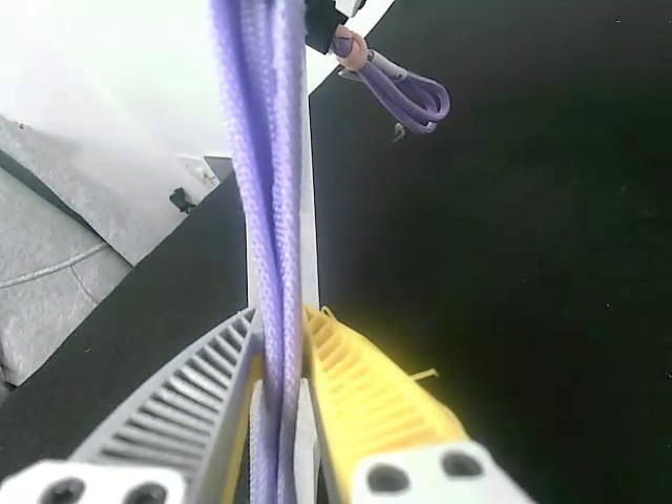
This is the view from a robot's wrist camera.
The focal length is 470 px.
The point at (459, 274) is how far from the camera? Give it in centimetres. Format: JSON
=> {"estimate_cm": 30.9}
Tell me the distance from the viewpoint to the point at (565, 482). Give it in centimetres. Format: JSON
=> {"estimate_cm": 20.0}
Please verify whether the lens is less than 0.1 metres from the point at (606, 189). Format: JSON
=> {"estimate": false}
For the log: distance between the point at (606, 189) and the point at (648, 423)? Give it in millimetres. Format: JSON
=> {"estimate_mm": 153}
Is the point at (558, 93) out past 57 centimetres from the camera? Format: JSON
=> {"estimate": false}
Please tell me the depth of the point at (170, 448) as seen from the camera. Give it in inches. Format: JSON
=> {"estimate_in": 3.2}
